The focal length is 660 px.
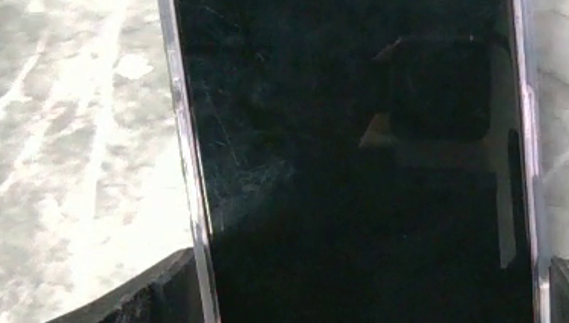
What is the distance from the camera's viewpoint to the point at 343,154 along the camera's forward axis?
0.138 metres

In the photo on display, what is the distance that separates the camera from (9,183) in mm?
203

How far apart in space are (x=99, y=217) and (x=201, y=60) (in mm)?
70

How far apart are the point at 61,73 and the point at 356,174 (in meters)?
0.097

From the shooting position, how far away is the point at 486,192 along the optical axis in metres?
0.132

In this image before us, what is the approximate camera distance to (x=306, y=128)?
0.139 m

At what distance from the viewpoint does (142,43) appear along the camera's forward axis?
184mm

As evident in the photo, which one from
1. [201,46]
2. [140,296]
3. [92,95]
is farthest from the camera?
[92,95]

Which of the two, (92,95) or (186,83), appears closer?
(186,83)

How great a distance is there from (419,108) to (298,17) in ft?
0.100

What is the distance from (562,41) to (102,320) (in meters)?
0.110

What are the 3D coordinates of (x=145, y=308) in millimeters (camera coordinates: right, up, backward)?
(-23, -25, -116)

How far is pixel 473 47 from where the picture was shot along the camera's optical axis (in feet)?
0.426

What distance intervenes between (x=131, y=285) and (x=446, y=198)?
0.064m

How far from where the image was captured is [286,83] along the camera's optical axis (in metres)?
0.139

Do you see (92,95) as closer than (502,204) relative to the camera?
No

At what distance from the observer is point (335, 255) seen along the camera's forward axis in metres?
0.140

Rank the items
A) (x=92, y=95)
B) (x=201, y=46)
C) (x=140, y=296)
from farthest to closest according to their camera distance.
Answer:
(x=92, y=95) → (x=201, y=46) → (x=140, y=296)

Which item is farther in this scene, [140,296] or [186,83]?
[186,83]

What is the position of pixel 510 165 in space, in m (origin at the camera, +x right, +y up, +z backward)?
(0.046, -0.001, -0.131)

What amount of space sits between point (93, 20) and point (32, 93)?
0.091ft

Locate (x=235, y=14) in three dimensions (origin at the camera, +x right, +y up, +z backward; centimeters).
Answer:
(-0.9, 3.0, -14.0)

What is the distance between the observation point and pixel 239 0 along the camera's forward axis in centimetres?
13.9
